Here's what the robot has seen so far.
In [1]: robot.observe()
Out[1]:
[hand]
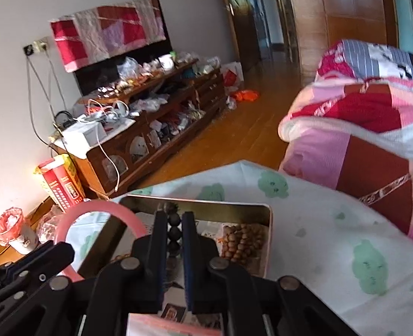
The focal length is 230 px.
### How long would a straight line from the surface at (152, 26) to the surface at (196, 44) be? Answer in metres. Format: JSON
{"answer_m": 0.76}

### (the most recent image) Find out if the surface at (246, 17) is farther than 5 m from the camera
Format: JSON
{"answer": false}

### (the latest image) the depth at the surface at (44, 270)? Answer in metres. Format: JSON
{"answer_m": 0.11}

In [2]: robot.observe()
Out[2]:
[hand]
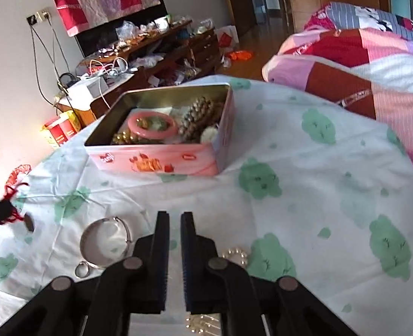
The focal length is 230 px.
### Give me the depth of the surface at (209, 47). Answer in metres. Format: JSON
{"answer_m": 1.86}

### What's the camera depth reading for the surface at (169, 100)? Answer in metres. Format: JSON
{"answer_m": 0.39}

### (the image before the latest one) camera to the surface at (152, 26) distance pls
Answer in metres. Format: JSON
{"answer_m": 1.50}

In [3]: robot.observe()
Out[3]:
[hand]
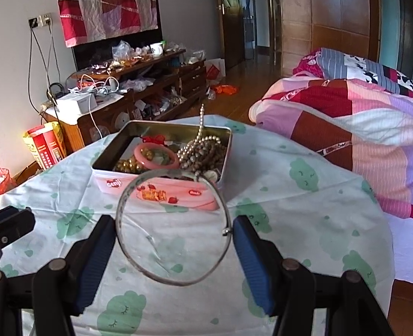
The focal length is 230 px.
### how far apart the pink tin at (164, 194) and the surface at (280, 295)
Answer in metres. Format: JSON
{"answer_m": 0.26}

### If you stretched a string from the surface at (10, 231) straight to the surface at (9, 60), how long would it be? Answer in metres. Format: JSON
{"answer_m": 1.49}

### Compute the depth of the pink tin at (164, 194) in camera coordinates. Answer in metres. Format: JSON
{"answer_m": 0.31}

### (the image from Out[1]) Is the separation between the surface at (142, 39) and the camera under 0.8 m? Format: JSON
{"answer": false}

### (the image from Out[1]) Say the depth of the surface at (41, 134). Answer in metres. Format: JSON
{"answer_m": 1.15}

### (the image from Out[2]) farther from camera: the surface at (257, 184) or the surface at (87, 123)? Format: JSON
{"answer": "surface at (87, 123)"}

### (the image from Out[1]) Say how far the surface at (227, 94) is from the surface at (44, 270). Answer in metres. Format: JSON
{"answer_m": 2.33}

